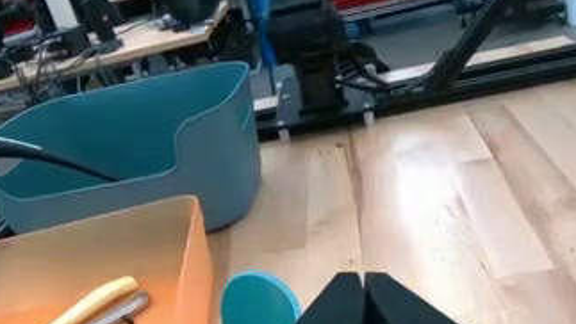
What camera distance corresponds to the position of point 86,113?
68.7 cm

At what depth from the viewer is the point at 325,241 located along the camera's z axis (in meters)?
0.51

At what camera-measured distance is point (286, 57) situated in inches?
28.13

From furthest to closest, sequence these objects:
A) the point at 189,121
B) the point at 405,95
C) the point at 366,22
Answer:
1. the point at 366,22
2. the point at 405,95
3. the point at 189,121

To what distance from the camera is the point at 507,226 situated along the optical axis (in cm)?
46.2

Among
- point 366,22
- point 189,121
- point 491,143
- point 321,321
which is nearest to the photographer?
point 321,321

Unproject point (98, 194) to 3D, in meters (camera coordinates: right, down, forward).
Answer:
(-0.173, 0.031, 0.534)

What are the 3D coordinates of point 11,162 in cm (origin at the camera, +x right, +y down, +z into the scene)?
(-29.7, 0.2, 63.1)

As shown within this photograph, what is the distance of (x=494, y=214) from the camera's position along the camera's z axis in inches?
19.00

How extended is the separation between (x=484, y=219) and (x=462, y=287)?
0.307 feet

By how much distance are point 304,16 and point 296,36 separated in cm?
2.4

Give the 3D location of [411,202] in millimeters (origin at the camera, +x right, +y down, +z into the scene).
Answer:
(116, 38, 536)

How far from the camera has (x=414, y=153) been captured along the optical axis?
62.9cm

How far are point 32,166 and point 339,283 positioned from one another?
60.4cm

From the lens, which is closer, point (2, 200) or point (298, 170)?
point (2, 200)

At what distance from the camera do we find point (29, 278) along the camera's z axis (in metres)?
0.52

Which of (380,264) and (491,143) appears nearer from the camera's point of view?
(380,264)

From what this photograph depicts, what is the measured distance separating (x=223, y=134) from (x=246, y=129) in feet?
0.17

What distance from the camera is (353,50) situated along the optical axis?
34.65 inches

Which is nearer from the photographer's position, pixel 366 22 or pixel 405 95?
pixel 405 95

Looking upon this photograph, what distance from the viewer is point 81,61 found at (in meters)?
2.22

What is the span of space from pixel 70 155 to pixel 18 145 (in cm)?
11.6

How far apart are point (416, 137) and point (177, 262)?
0.32 m
